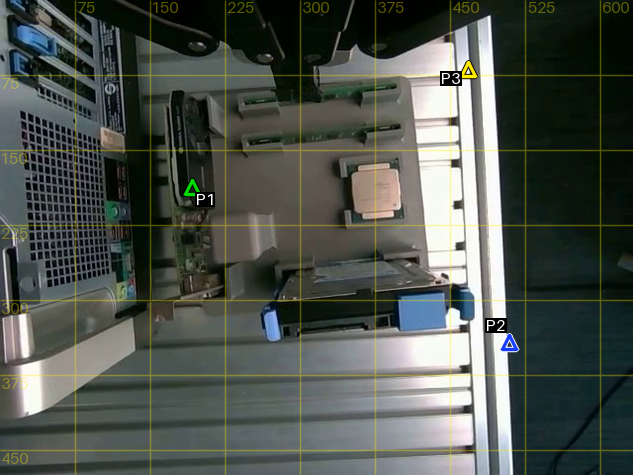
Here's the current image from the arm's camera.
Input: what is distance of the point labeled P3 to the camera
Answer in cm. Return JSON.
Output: {"value_cm": 37.1}
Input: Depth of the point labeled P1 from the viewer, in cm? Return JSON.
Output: {"value_cm": 29.8}
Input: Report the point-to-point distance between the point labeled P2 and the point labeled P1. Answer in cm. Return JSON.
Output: {"value_cm": 127.2}
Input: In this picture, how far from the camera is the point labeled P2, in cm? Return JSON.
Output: {"value_cm": 126.8}
